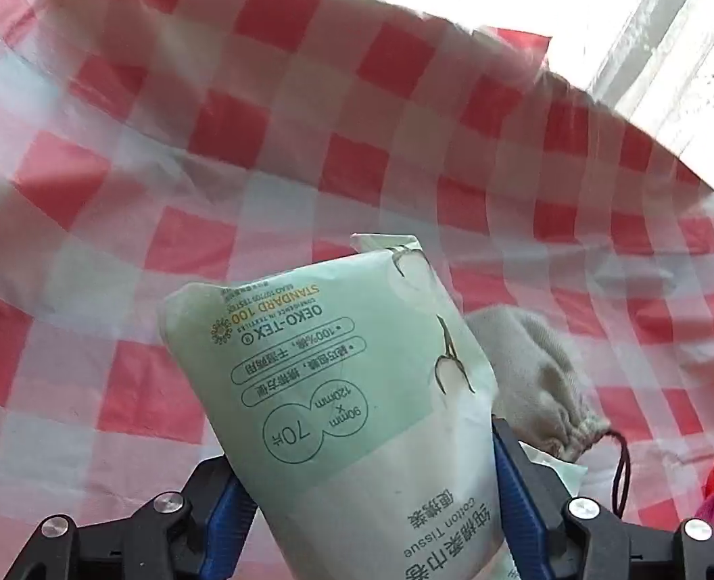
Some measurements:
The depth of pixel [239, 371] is 9cm.
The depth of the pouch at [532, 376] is 21cm.
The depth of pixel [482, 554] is 8cm.
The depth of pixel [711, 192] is 41cm.
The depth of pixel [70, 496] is 14cm.
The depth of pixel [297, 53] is 30cm.
